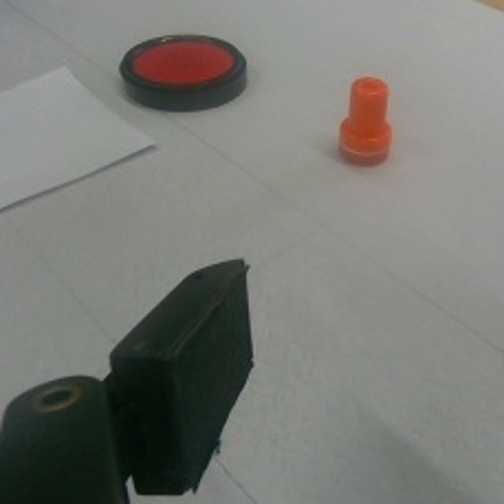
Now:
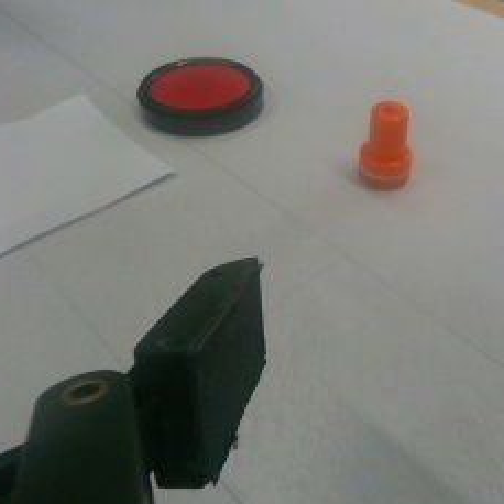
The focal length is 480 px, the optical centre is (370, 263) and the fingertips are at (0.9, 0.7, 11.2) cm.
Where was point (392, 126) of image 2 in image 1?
[372, 102]
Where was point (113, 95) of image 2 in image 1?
[95, 69]
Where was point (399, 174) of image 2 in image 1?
[379, 150]
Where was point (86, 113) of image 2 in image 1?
[68, 86]
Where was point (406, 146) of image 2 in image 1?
[385, 122]
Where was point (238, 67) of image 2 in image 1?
[222, 44]
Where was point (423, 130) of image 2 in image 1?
[403, 107]
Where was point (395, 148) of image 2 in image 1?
[375, 124]
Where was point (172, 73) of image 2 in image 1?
[155, 49]
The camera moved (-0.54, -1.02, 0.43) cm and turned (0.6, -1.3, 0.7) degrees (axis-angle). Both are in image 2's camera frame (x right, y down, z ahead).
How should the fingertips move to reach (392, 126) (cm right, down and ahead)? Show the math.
In image 1: (372, 102)
Lens distortion: small
With the camera's turn undone = (372, 102) rotated by (-0.6, 1.3, -0.7) degrees = (381, 107)
Shift in y = 107 − 126 = -19 px
Pixels from centre = 107 − 263 = -156 px
Depth = (focal length × move down − pixels from centre × move ahead) / shift = (480 × (-1.02) − (-156) × 0.43) / (-19) = (-489.6 − (-67.08)) / (-19) = -422.52 / (-19) = 22.2 cm
Right of the camera = (x − centre x) × depth / focal length = (392 − 370) × 22.2 / 480 = 1.0 cm
Down from the camera = (y − centre y) × depth / focal length = (126 − 263) × 22.2 / 480 = -6.3 cm
From the fingertips = (right, down, depth) − fingertips = (1.0, -6.3, 22.2) − (0.9, 0.7, 11.2) = (0.1, -7.0, 11.0) cm
Between the fingers? no
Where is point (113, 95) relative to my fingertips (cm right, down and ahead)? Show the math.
In image 1: (95, 69)
Lens distortion: small
With the camera's turn undone = (95, 69) rotated by (-0.6, 1.3, -0.7) degrees = (108, 80)
Shift in y = 80 − 95 = -15 px
Pixels from centre = 80 − 263 = -183 px
Depth = (focal length × move down − pixels from centre × move ahead) / shift = (480 × (-1.02) − (-183) × 0.43) / (-15) = (-489.6 − (-78.69)) / (-15) = -410.91 / (-15) = 27.4 cm
Right of the camera ≈ -14.8 cm
Down from the camera ≈ -9.7 cm
From the fingertips = (right, down, depth) − fingertips = (-14.8, -9.7, 27.4) − (0.9, 0.7, 11.2) = (-15.7, -10.4, 16.2) cm
Between the fingers? no
